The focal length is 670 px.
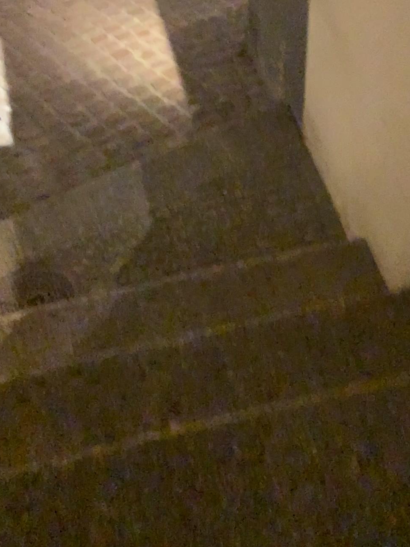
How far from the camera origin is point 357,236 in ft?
7.17

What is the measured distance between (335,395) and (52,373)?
2.25ft

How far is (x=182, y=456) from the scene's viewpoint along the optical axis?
1.30 m

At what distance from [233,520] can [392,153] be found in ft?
3.23

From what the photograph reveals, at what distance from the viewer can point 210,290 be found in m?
2.09

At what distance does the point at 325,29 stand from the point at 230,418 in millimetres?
1295

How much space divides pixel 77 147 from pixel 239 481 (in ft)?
6.52

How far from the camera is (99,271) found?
7.36 ft

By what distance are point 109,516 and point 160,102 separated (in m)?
2.23

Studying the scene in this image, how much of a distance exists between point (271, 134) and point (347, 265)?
36.4 inches

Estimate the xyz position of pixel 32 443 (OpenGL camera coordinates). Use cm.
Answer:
(-37, -36, -149)

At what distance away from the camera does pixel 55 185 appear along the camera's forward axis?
2692 mm

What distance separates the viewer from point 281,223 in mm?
2339

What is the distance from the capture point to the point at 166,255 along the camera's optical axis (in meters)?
2.30

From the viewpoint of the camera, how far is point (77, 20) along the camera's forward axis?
3.69 m

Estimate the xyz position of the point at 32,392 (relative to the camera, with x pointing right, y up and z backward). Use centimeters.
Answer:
(-40, -28, -161)

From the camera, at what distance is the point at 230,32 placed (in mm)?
3531

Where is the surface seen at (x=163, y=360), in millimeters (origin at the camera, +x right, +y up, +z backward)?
(-102, -214, -1686)
